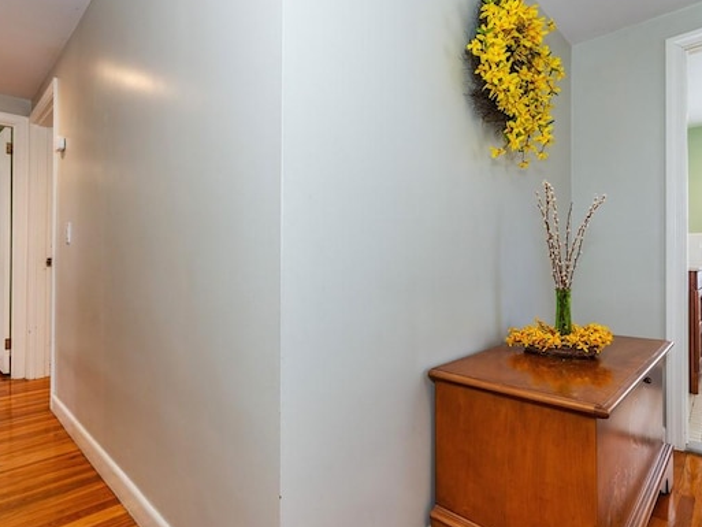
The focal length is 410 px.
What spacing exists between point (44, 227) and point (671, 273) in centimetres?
427

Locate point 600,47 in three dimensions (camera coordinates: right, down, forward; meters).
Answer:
(1.42, -1.24, 2.41)

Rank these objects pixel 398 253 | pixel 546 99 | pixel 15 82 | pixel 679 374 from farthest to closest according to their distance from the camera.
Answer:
pixel 15 82
pixel 679 374
pixel 546 99
pixel 398 253

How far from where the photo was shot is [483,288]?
1.64m

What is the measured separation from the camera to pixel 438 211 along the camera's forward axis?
4.55ft

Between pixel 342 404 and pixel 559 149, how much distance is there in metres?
2.03

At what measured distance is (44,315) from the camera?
128 inches

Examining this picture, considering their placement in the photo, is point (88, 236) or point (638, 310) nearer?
point (88, 236)

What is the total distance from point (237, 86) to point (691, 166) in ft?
17.3

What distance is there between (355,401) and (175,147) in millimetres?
939

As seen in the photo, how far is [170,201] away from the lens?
130cm

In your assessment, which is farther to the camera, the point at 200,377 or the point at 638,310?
the point at 638,310

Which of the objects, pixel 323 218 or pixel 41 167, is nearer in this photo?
pixel 323 218

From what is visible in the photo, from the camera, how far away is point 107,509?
160 cm

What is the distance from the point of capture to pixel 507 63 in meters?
1.46

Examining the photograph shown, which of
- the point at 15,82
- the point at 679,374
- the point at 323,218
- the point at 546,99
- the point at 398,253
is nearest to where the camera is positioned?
the point at 323,218

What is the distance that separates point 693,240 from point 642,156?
3068 millimetres

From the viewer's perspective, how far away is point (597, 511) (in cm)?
108

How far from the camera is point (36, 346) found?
3.24 meters

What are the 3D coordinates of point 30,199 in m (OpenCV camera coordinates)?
(-2.55, -0.51, 3.15)

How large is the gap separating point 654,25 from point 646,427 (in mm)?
2043

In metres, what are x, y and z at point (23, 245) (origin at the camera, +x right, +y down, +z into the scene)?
(-2.59, -0.14, 3.13)

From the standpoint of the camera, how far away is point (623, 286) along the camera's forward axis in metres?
2.38
